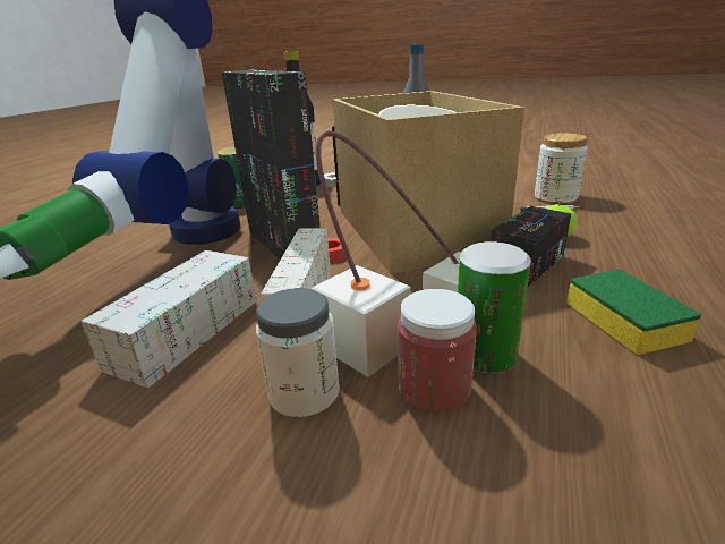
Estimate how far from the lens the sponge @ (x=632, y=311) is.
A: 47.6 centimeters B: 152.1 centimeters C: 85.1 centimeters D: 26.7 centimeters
A
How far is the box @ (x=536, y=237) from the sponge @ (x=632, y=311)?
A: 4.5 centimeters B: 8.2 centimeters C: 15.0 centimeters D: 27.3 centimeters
C
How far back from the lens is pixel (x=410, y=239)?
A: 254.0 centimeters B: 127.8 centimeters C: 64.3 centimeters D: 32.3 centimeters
C
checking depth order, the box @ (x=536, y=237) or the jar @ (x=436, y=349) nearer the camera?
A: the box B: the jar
B
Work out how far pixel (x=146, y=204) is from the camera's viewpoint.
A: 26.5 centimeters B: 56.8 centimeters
B
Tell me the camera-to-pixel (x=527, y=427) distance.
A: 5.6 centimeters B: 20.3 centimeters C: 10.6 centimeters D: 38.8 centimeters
D
